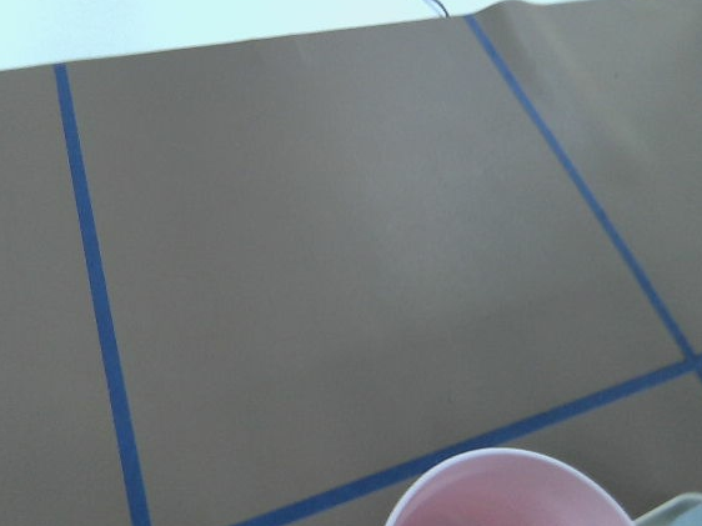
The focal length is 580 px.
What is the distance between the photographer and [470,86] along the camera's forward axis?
527mm

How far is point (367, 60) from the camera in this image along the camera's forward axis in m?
0.525

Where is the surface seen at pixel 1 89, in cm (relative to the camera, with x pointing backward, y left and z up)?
(-44.7, 27.2, 13.5)

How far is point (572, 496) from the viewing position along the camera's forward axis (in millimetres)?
242

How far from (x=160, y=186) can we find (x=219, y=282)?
0.092m

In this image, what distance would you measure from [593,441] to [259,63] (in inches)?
15.44

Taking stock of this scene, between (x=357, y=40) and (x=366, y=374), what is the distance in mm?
322

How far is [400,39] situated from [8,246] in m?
0.376

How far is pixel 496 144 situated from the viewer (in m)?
0.494

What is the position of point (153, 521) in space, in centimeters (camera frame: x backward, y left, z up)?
(-30.8, 10.7, -14.0)

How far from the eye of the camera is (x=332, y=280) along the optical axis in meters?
0.403

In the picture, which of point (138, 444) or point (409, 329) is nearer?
point (138, 444)

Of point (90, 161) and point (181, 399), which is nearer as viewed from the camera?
point (181, 399)

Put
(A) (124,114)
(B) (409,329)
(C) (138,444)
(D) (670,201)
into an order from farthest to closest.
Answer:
(D) (670,201), (A) (124,114), (B) (409,329), (C) (138,444)

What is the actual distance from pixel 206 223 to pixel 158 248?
0.038 metres

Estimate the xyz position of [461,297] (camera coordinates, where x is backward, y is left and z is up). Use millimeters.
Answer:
(-411, -78, -25)

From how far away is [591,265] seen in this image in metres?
0.442

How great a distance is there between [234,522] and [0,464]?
0.434ft

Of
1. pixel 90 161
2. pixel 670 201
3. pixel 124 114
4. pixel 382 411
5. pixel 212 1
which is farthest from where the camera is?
pixel 212 1

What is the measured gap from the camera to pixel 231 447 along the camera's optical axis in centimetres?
33.5

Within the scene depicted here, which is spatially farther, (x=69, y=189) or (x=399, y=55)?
(x=399, y=55)

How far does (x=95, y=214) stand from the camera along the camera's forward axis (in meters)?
0.402

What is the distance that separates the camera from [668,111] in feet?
1.799
